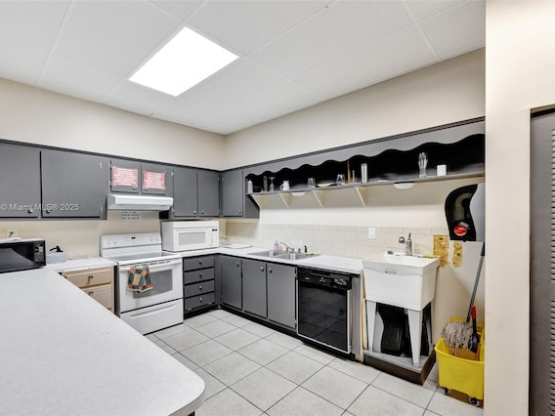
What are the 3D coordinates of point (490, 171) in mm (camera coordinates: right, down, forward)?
(1322, -228, 1765)

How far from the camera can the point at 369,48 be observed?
7.88 ft

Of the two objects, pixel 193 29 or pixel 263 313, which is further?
pixel 263 313

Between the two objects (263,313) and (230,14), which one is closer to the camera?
(230,14)

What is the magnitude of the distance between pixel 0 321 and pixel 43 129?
252cm

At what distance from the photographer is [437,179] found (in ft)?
8.63

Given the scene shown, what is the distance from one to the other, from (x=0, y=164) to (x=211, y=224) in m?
2.45

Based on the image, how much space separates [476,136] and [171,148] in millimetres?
3758

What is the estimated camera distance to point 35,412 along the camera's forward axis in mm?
709

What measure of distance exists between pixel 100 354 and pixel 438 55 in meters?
3.25

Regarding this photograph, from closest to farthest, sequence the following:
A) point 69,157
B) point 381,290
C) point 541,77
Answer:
point 541,77 < point 381,290 < point 69,157

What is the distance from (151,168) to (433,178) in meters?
3.37

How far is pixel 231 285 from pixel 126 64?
9.36 feet

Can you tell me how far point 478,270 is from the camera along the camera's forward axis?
7.67 ft

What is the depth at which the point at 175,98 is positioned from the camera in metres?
3.28

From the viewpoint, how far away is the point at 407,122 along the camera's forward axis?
9.39 ft

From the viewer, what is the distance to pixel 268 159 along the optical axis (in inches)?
165

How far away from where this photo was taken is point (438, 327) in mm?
2734

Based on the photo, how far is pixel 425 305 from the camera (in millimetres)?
2421

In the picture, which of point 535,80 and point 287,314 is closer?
point 535,80

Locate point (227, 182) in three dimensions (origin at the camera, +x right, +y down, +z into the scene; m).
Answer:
(-0.83, -0.43, 4.50)

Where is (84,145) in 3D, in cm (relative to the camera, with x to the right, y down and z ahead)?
(-237, -77, 328)

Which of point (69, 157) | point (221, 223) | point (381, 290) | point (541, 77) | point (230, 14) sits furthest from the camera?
point (221, 223)
